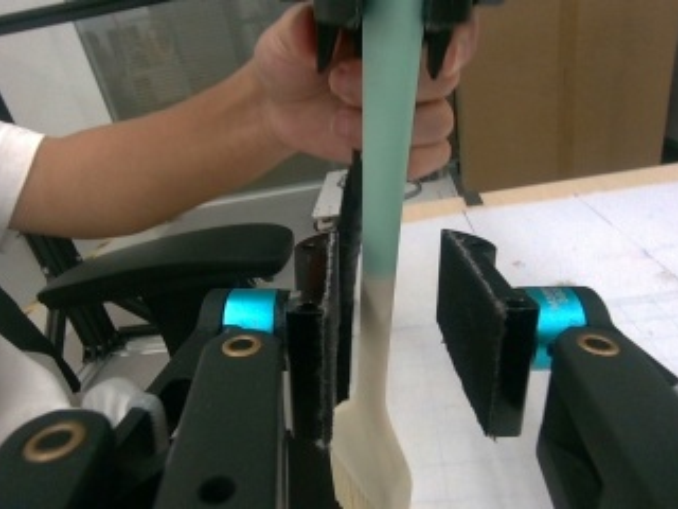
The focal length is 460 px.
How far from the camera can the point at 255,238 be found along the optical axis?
0.45 metres

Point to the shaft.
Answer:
(382,160)

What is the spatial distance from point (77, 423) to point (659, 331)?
1.128ft

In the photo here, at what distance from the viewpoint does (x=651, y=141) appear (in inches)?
66.98

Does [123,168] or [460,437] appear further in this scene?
[123,168]

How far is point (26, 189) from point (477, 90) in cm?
161.4

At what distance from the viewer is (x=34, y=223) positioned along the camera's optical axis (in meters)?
0.37

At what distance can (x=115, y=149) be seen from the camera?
0.34 m

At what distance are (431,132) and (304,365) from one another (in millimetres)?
143

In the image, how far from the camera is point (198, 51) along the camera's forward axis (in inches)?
93.50

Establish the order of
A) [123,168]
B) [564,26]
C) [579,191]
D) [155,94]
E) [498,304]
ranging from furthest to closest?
[155,94], [564,26], [579,191], [123,168], [498,304]

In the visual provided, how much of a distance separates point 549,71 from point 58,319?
1732mm

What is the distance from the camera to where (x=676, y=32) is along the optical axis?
1.53 meters

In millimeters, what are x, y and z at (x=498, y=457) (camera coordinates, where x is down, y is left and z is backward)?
(106, -84, -239)

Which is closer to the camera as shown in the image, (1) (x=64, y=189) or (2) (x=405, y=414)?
(2) (x=405, y=414)

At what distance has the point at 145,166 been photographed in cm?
33.1

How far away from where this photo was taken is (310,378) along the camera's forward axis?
2.90 inches

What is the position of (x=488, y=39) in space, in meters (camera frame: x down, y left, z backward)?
(-0.748, -0.520, -1.588)
